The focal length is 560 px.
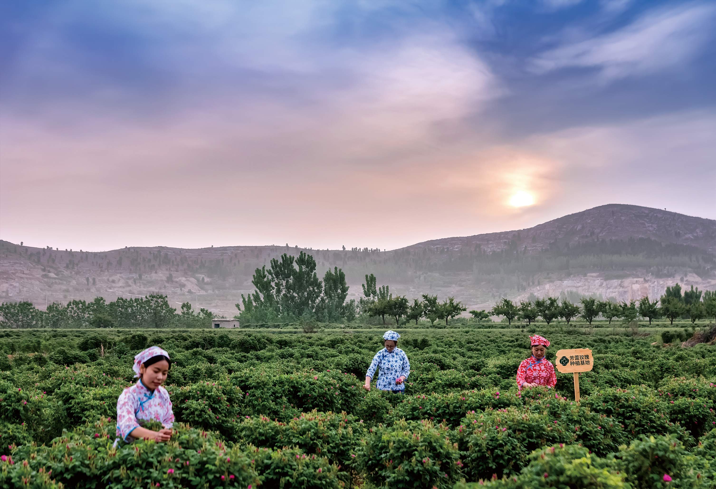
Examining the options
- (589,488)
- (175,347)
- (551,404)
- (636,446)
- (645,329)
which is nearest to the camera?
(589,488)

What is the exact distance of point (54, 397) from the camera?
10141mm

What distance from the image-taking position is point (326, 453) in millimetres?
6828

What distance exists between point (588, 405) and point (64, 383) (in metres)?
10.5

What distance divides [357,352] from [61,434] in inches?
570

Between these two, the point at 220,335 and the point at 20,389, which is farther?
the point at 220,335

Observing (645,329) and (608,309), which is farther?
(608,309)

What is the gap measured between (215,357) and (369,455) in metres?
14.8

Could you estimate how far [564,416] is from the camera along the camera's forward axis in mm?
7609

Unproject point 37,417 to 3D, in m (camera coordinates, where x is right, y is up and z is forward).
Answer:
(-5.29, -2.86, 9.19)

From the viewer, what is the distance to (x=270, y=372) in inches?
463

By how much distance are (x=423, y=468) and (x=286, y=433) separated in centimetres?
202

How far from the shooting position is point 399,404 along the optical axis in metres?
9.23

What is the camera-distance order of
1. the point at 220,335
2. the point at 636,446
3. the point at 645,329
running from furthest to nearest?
the point at 645,329 > the point at 220,335 > the point at 636,446

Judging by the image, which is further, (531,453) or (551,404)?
(551,404)

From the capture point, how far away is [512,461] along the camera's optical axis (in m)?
6.39

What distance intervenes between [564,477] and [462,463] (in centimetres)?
198

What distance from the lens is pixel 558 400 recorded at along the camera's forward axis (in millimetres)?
8281

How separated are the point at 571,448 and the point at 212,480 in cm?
315

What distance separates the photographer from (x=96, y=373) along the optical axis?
43.3ft

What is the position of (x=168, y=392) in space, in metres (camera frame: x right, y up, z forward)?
(-3.01, -2.35, 8.82)

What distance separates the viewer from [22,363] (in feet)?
67.2

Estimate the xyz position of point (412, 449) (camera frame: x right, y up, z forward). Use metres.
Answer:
(0.59, -2.22, 6.01)
